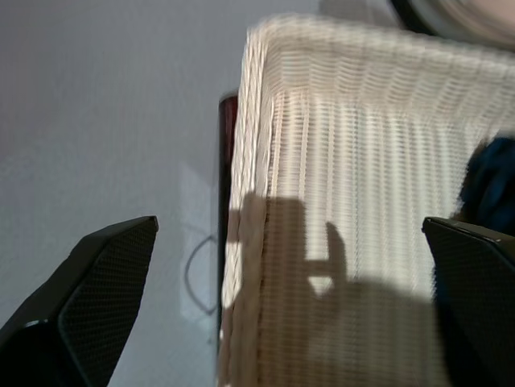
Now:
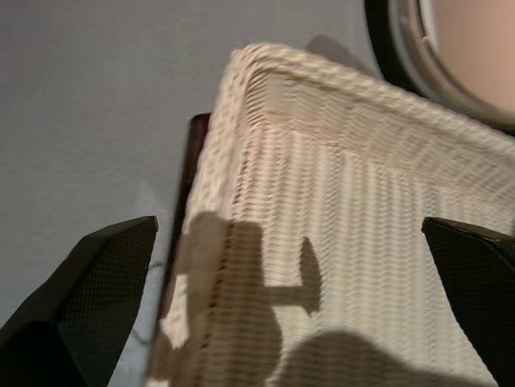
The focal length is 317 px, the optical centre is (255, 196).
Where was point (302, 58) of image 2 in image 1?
[311, 25]
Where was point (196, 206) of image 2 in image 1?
[236, 181]
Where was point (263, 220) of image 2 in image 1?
[296, 183]
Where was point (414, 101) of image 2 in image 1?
[425, 46]
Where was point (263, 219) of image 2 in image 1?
[296, 182]
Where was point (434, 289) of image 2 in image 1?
hidden
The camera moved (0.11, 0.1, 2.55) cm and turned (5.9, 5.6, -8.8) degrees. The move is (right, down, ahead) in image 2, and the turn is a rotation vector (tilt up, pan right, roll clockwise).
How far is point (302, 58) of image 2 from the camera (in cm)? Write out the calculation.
Match in image 1: (311, 25)
Lens distortion: small
Without the rotation = (311, 25) rotated by (-5.9, -5.6, 8.8) degrees = (299, 75)
Parallax in y = 75 - 58 = 17 px
Pixels from centre = 75 - 196 = -121 px
Depth = (focal length × move down - pixels from centre × move ahead) / parallax = (317 × 0.1 - (-121) × 2.55) / 17 = (31.7 - (-308.55)) / 17 = 340.25 / 17 = 20.0 cm
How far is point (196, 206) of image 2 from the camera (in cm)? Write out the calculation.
Match in image 1: (236, 181)
Lens distortion: small
Without the rotation = (236, 181) rotated by (-5.9, -5.6, 8.8) degrees = (205, 208)
Parallax in x = 205 - 196 = 9 px, too small to triangulate
Estimated depth ≈ 18.2 cm
